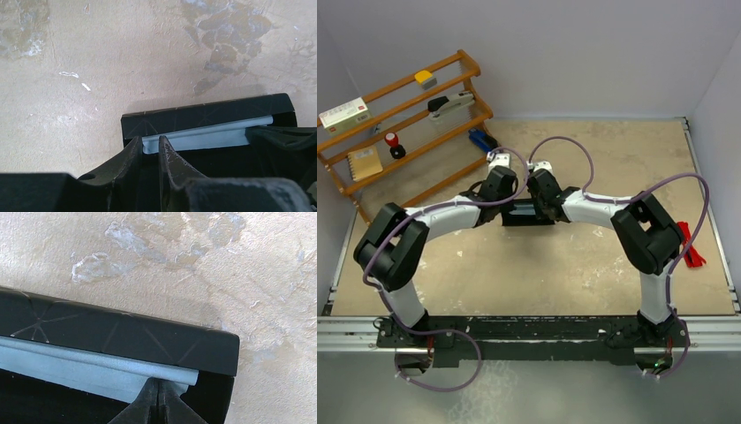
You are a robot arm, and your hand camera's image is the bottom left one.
**you're the gripper. is the cloth @ [58, 363] less than 3 in from your fingertips? True or false?**
true

